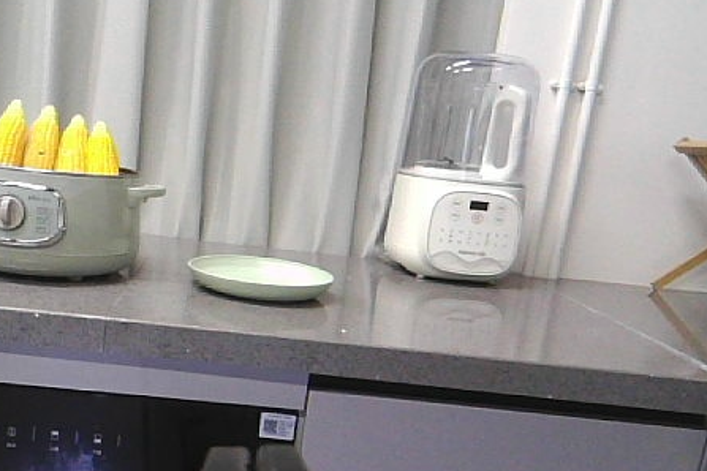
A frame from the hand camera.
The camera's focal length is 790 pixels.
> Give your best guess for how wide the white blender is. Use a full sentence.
For the white blender, the width is 0.21 meters.
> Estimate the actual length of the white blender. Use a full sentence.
Taking its longest dimension, the white blender measures about 0.36 meters.
